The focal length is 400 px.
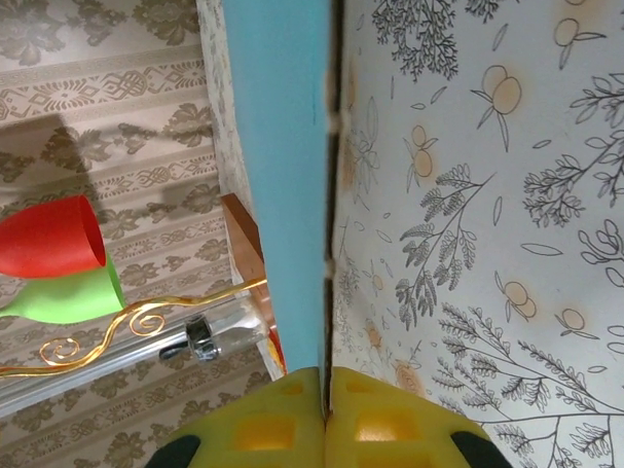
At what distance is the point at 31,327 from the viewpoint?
0.67m

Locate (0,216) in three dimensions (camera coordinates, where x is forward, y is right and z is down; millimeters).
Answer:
(492, -380, -21)

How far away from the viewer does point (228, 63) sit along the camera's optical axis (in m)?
0.36

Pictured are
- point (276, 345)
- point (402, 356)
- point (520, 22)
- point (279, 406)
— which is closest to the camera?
point (279, 406)

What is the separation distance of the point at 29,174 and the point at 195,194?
211 mm

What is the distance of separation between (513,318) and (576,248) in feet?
0.13

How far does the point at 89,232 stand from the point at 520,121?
426 millimetres

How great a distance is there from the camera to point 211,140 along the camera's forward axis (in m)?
0.55

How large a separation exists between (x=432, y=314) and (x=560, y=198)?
0.305 ft

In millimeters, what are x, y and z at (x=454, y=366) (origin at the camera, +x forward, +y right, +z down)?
(186, 67, 62)

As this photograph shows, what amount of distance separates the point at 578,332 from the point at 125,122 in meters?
0.49

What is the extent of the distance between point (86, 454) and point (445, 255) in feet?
2.75

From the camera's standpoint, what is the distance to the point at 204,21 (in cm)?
38.9

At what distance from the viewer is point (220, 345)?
20.03 inches

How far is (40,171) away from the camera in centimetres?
47.1

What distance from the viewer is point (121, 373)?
0.82m

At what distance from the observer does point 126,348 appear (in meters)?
0.82

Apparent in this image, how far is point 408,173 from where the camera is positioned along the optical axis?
17.1 cm

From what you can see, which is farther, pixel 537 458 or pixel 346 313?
pixel 346 313

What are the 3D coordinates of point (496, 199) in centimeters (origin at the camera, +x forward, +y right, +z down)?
(13.2, 6.1, -1.2)

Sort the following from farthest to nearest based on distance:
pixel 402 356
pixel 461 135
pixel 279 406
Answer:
pixel 402 356 → pixel 461 135 → pixel 279 406

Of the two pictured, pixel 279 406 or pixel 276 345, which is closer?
pixel 279 406
